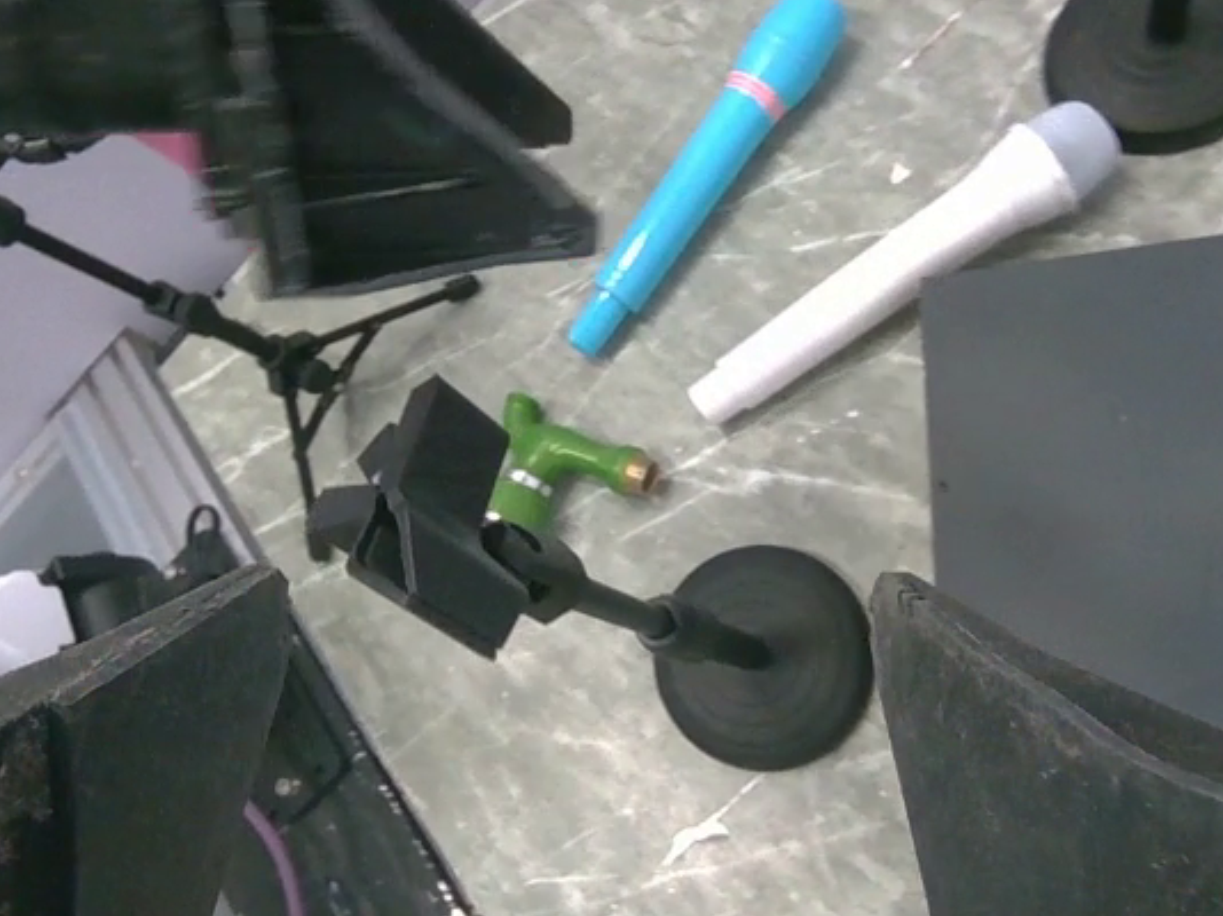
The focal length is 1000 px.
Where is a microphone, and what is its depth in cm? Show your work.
Location: (1036, 175)
Opposite edges: (718, 425), (1104, 119)
Span in the image = √((1104 - 718)² + (425 - 119)²) = 493 px
True span ≈ 23.1 cm
Depth = focal length × true span / span in the image = 1000 × 23.1 / 493 = 46.9 cm
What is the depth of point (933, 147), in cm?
53.0
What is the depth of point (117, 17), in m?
0.20
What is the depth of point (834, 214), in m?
0.54
